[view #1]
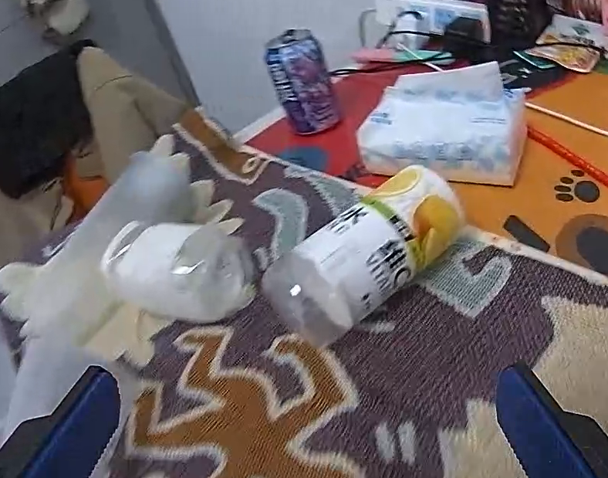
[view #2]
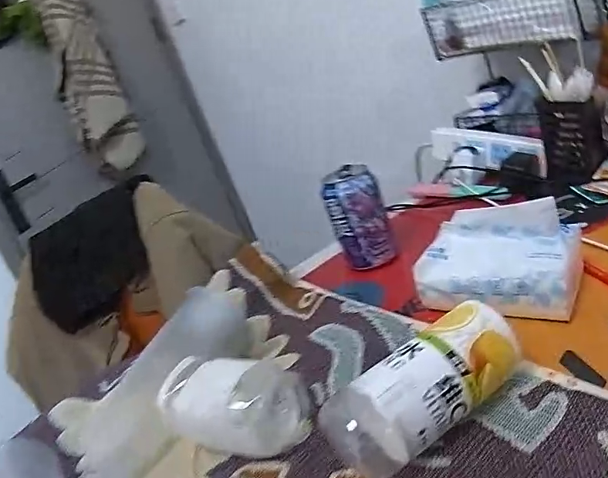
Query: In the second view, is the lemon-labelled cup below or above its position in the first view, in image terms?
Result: below
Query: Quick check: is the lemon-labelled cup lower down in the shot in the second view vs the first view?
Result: yes
